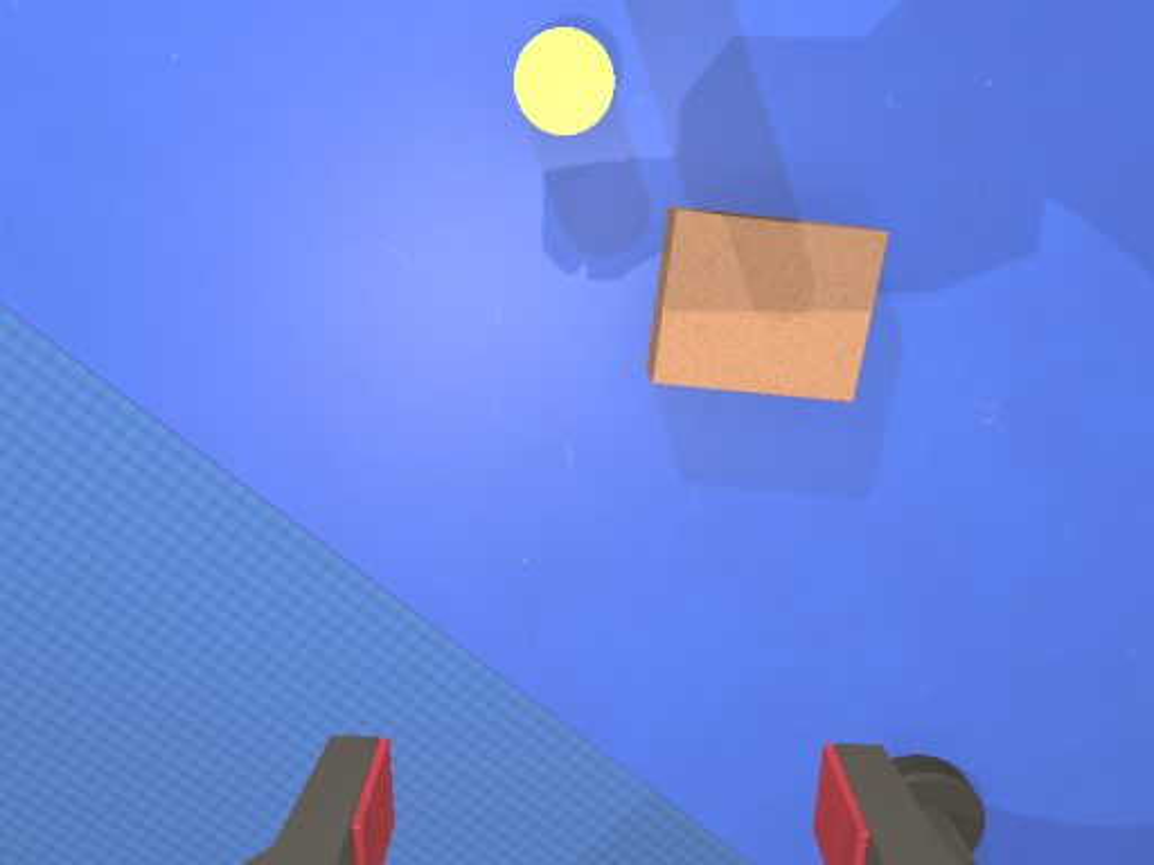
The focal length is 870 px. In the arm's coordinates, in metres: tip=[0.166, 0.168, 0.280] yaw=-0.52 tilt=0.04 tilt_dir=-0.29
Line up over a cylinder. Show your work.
Cylinder: at (564, 82)
Spot straight below the gripper: (562, 365)
Error right in the picture ≈ -0.001 m
Error up in the picture ≈ 0.141 m
Picture right, in the arm's axes = (cos(yaw), sin(yaw)) = (cos(-0.52), sin(-0.52)) = (0.868, -0.497)
Picture up, in the arm's axes = (-sin(yaw), cos(yaw)) = (0.497, 0.868)
Move = error right × picture right + error up × picture up = -0.001 × (0.868, -0.497) + 0.141 × (0.497, 0.868) = (0.069, 0.123) m
Target = tip + move = (0.166, 0.168) + (0.069, 0.123) = (0.235, 0.291) m
Length of the move = √(0.069² + 0.123²) = 0.141 m
Lined up to begin with (within 0.02 m)? 0.141 ≥ 0.02, so no
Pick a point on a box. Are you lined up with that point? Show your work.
Box: at (762, 305)
Spot straight below the gripper: (562, 365)
Error right in the picture ≈ 0.099 m
Error up in the picture ≈ 0.038 m
Picture right, in the arm's axes = (cos(yaw), sin(yaw)) = (cos(-0.52), sin(-0.52)) = (0.868, -0.497)
Picture up, in the arm's axes = (-sin(yaw), cos(yaw)) = (0.497, 0.868)
Move = error right × picture right + error up × picture up = 0.099 × (0.868, -0.497) + 0.038 × (0.497, 0.868) = (0.105, -0.016) m
Target = tip + move = (0.166, 0.168) + (0.105, -0.016) = (0.271, 0.152) m
Length of the move = √(0.105² + (-0.016)²) = 0.106 m
Lined up (within 0.02 m)? 0.106 ≥ 0.02, so no
